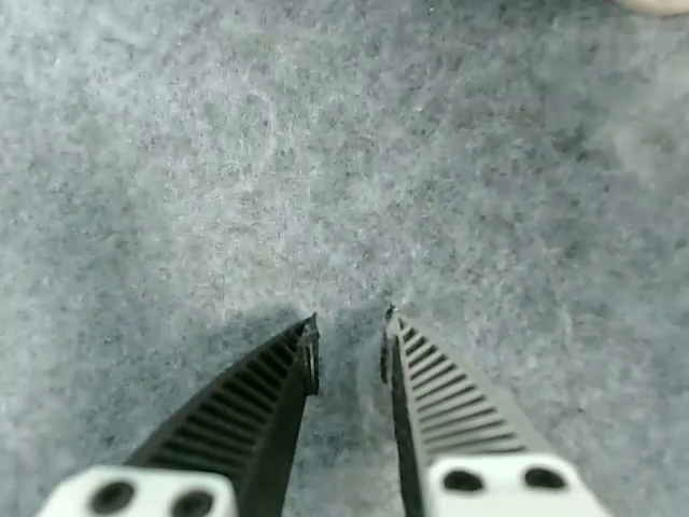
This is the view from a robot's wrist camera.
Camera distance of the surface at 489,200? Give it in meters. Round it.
~0.12 meters

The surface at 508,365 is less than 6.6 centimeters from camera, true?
no

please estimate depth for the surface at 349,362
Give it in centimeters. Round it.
~13 centimeters

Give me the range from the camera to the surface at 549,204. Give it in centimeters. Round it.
~11 centimeters

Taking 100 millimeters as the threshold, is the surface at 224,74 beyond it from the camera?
yes

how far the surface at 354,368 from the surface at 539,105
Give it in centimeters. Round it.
~8 centimeters

